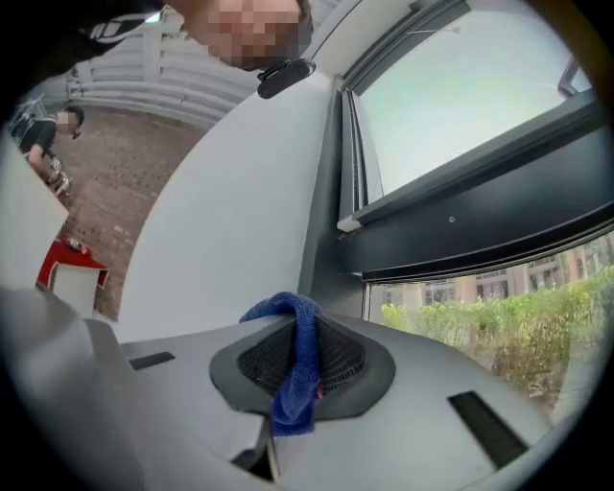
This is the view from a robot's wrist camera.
**Question:** Range to the spot at (339, 304) in cm?
**Answer:** 20.7 cm

**Question:** Does the spot at (339, 231) sit beyond the 50 cm mark from the camera?
**Answer:** No

**Question:** From the camera, how far is the spot at (350, 268) in cm?
**Answer:** 20.1 cm

**Question:** what is distance of the spot at (211, 244) to the camera
Answer in cm.
**Answer:** 18.1 cm

